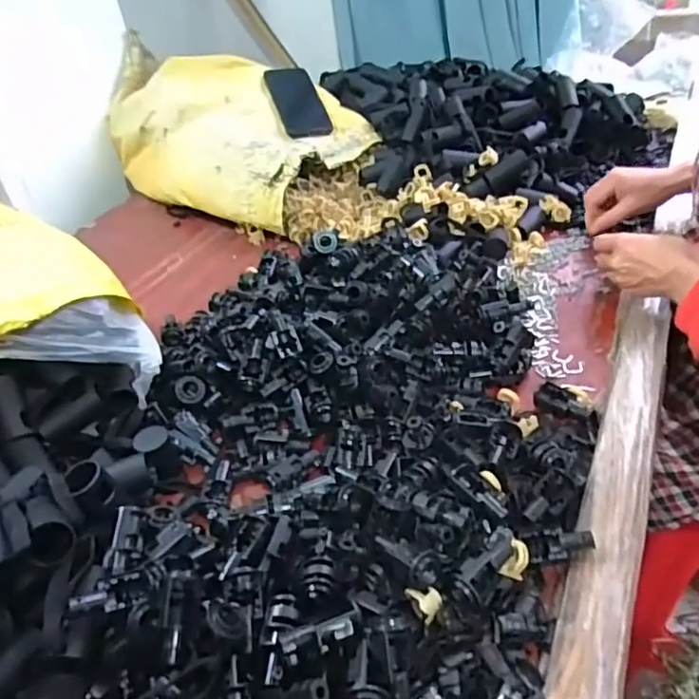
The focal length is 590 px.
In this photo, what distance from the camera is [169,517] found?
46.6 cm

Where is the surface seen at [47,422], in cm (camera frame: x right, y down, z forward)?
(-28.3, 6.8, 54.8)

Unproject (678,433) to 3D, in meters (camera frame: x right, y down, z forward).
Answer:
(0.349, 0.089, 0.623)

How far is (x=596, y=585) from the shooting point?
411mm

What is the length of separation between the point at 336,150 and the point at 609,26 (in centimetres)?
74.9

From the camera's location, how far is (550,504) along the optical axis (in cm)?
46.1

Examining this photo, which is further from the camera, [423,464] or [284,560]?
[423,464]

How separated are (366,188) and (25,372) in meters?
0.58

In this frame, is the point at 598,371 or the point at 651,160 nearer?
the point at 598,371

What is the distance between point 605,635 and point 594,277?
1.537ft

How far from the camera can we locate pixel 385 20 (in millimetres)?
1469

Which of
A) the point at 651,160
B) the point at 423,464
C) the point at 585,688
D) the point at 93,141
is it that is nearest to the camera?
the point at 585,688

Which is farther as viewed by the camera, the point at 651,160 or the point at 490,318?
the point at 651,160

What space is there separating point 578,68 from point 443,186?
612 millimetres

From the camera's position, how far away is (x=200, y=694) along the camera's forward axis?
0.35 metres

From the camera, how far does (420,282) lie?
0.61 meters

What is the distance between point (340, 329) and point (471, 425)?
6.65 inches

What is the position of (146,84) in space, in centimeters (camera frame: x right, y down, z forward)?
(-39.8, -52.1, 115.3)

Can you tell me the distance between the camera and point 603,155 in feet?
3.08

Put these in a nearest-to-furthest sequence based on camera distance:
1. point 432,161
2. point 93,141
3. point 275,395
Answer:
point 275,395 < point 432,161 < point 93,141

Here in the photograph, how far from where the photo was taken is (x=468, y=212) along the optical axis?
0.80 metres

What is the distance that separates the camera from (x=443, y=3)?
1.39 meters

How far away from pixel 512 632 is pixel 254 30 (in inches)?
67.79
